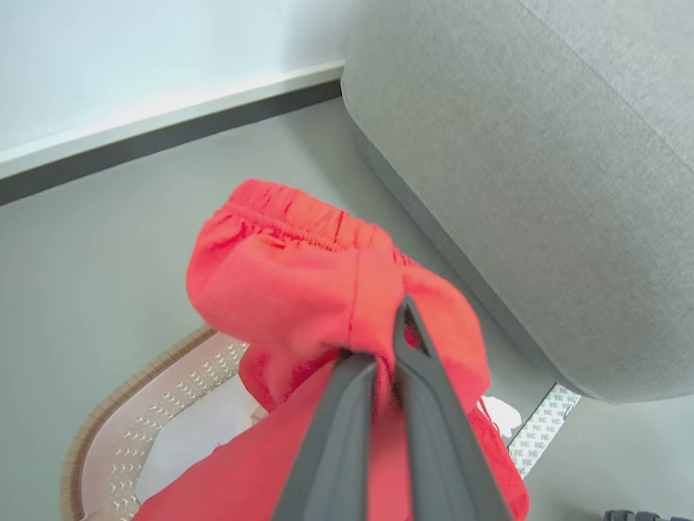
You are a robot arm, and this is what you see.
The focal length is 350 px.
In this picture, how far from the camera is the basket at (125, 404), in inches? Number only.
9.9
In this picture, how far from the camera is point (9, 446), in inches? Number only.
13.1
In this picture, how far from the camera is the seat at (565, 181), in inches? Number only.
11.5
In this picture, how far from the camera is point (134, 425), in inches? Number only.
10.7
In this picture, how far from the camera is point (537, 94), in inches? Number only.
11.5
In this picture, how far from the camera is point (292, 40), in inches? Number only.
20.5
